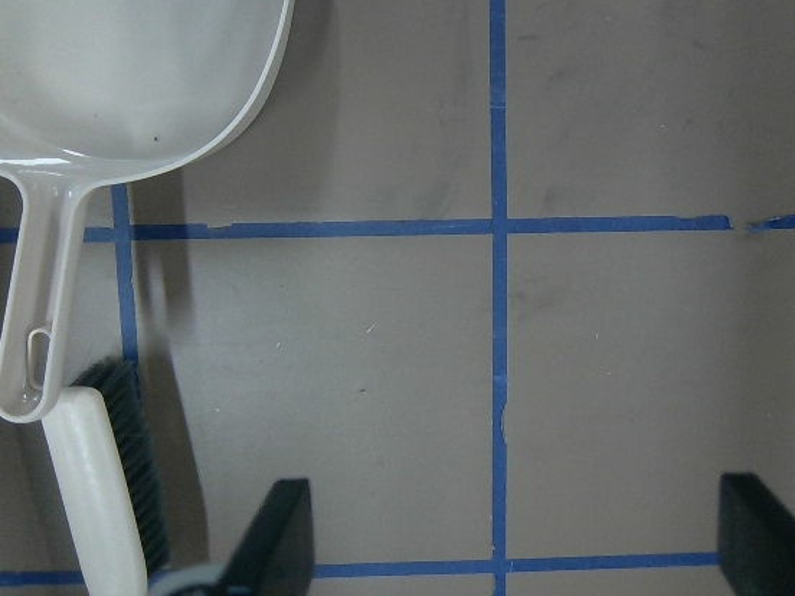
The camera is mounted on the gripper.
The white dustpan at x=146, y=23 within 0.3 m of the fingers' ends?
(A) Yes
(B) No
(B)
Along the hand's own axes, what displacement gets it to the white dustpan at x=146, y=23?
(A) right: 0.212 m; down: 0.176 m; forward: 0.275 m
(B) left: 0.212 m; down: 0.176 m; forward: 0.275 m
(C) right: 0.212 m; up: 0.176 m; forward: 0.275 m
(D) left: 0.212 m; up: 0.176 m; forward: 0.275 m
(D)
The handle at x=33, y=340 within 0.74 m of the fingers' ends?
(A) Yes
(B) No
(A)
